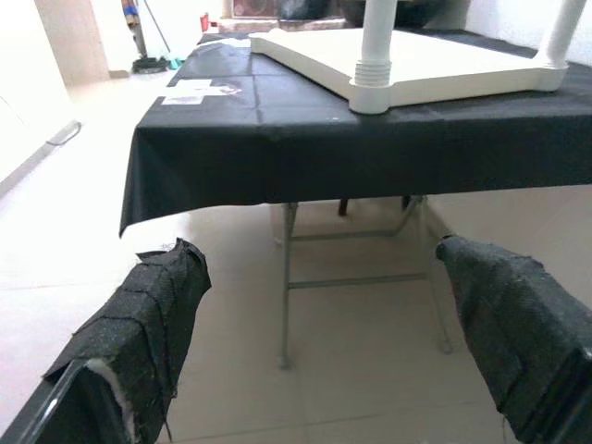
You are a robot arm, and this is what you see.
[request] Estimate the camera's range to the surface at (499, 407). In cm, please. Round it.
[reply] Maybe 8 cm.
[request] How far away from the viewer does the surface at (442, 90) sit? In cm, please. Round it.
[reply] Depth: 52 cm.
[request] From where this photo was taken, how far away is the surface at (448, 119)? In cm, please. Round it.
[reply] It's about 47 cm away.
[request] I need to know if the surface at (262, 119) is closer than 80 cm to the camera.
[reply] yep
